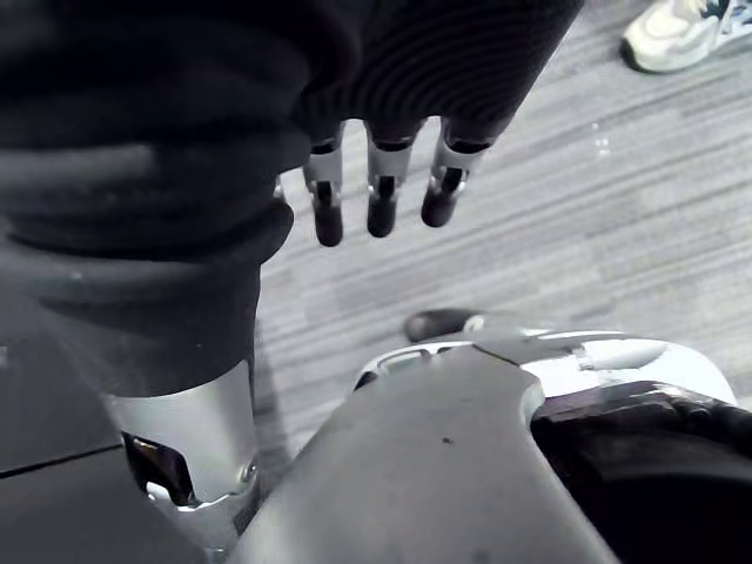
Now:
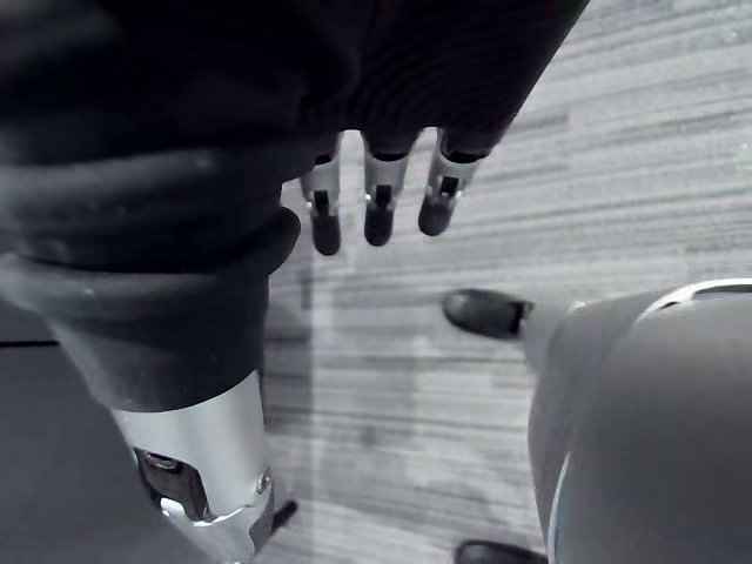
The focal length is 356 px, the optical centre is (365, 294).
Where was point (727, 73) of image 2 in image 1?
[567, 99]
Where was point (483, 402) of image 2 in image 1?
hidden
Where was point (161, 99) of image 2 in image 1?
on the gripper
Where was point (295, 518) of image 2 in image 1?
out of view
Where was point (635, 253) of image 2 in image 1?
[550, 248]
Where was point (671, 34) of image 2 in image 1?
hidden
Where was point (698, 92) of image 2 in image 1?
[551, 117]
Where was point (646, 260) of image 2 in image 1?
[561, 251]
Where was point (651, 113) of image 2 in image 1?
[522, 139]
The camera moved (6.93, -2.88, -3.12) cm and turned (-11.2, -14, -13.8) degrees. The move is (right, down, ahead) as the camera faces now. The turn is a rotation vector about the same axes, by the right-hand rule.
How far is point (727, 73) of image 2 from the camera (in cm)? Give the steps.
Same point in image 1: (567, 99)
Lens distortion: too large to triangulate
Depth ≈ 47.4 cm
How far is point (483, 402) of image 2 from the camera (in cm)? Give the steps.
Same point in image 1: hidden, so can't triangulate
Depth ≈ 56.2 cm
